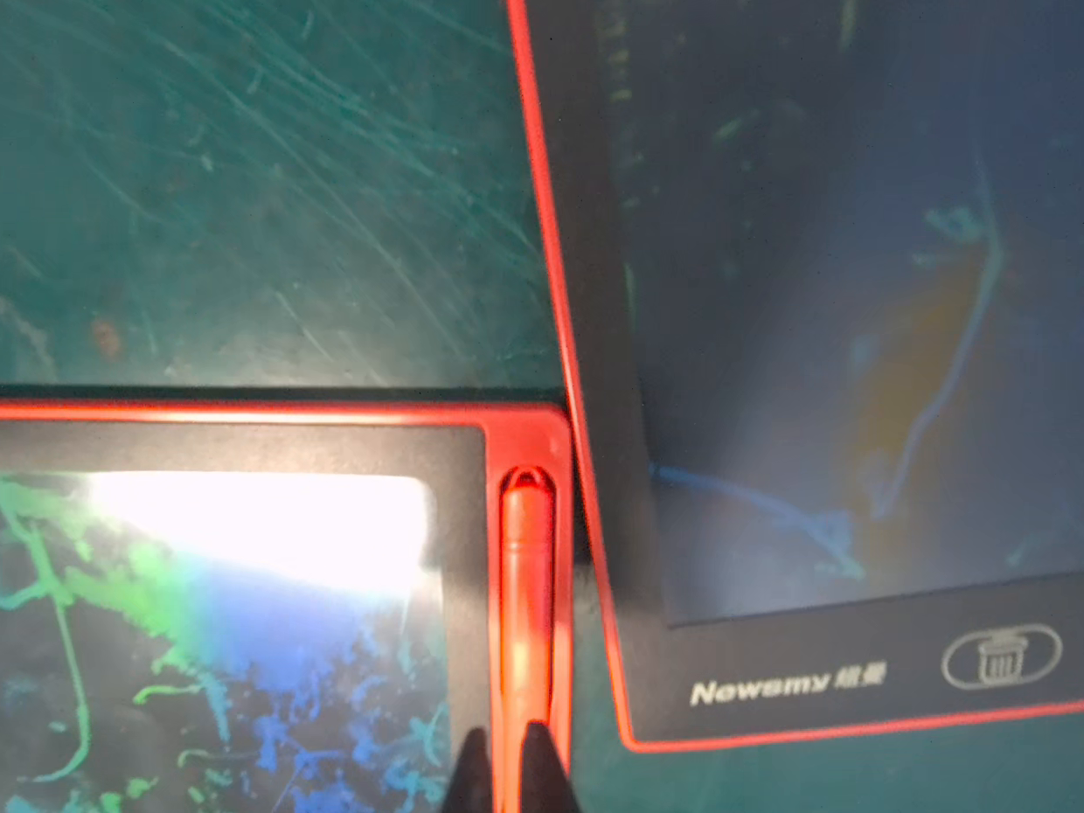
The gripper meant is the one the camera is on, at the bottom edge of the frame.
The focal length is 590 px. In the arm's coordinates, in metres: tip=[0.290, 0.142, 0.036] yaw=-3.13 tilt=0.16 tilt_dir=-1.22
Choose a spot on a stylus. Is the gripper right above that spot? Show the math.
Stylus: pixel (530, 497)
Spot straight below the gripper: (523, 676)
Gap right in the image ≈ 0.000 m
Gap up in the image ≈ 0.036 m
Image right, in the arm's axes = (cos(yaw), sin(yaw)) = (cos(-3.13), sin(-3.13)) = (-1.000, -0.012)
Image up, in the arm's axes = (-sin(yaw), cos(yaw)) = (0.012, -1.000)
Move = gap right × image right + gap up × image up = 0.000 × (-1.000, -0.012) + 0.036 × (0.012, -1.000) = (0.000, -0.036) m
New position = tip + move = (0.290, 0.142) + (0.000, -0.036) = (0.290, 0.106) m
Length of the move = √(0.000² + (-0.036)²) = 0.036 m
Lined up (within 0.02 m)? 0.036 ≥ 0.02, so no
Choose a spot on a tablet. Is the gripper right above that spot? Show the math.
Tablet: pixel (938, 220)
Spot straight below the gripper: (523, 676)
Gap right in the image ≈ 0.063 m
Gap up in the image ≈ 0.080 m
Image right, in the arm's axes = (cos(yaw), sin(yaw)) = (cos(-3.13), sin(-3.13)) = (-1.000, -0.012)
Image up, in the arm's axes = (-sin(yaw), cos(yaw)) = (0.012, -1.000)
Move = gap right × image right + gap up × image up = 0.063 × (-1.000, -0.012) + 0.080 × (0.012, -1.000) = (-0.062, -0.081) m
New position = tip + move = (0.290, 0.142) + (-0.062, -0.081) = (0.228, 0.061) m
Length of the move = √((-0.062)² + (-0.081)²) = 0.102 m
Lined up (within 0.02 m)? 0.102 ≥ 0.02, so no
